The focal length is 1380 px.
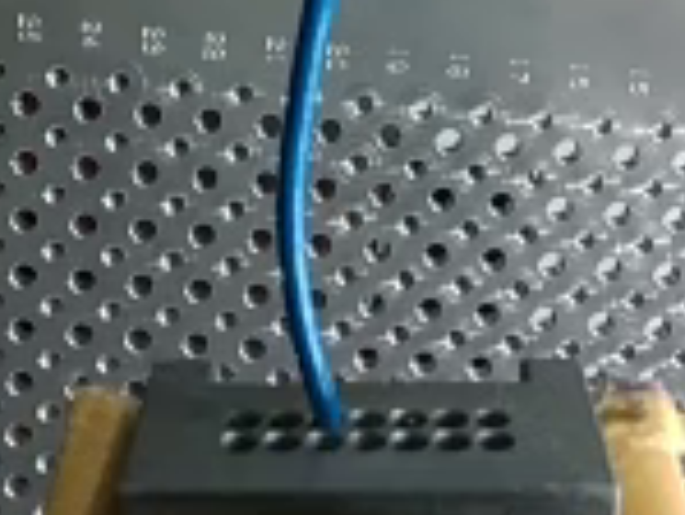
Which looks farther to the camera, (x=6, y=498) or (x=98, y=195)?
(x=6, y=498)

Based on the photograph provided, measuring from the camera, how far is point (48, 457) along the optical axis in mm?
497

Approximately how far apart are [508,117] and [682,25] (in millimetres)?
63

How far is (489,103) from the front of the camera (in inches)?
17.83

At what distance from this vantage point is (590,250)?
1.541ft

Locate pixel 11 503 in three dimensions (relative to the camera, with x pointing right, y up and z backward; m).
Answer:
(-0.119, -0.088, -0.500)

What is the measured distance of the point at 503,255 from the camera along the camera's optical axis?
0.473m

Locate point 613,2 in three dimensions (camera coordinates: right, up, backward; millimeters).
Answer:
(87, 82, -442)

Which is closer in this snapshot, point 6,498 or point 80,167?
point 80,167

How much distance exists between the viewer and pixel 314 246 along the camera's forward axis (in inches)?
18.58

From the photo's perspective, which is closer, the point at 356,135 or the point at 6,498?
the point at 356,135

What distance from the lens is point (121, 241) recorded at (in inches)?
18.43

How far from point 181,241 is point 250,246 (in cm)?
2.3

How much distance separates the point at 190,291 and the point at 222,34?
0.295 feet

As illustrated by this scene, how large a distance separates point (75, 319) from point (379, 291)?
0.344ft

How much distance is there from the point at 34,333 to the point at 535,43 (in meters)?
0.197

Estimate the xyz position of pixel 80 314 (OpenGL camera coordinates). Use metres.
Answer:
(-0.090, -0.020, -0.476)

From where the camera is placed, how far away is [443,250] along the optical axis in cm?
47.4

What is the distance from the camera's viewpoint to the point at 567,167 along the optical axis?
46.0cm

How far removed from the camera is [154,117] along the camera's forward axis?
458 millimetres

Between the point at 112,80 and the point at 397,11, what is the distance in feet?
0.314
